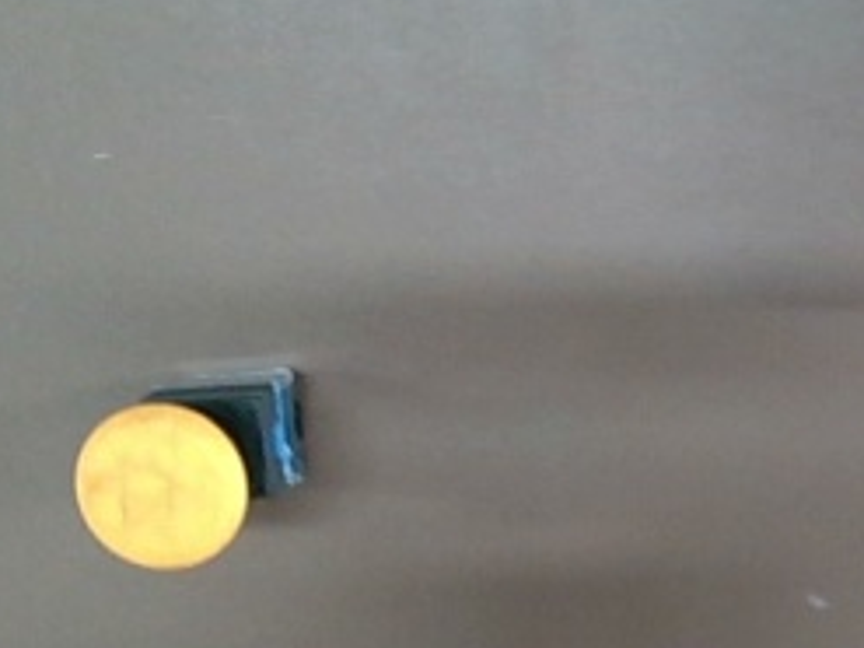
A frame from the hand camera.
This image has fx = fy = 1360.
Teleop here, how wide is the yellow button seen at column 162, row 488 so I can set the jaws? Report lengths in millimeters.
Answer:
I'd estimate 38 millimeters.
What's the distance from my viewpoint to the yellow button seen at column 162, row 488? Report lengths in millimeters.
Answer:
309 millimeters, roughly.
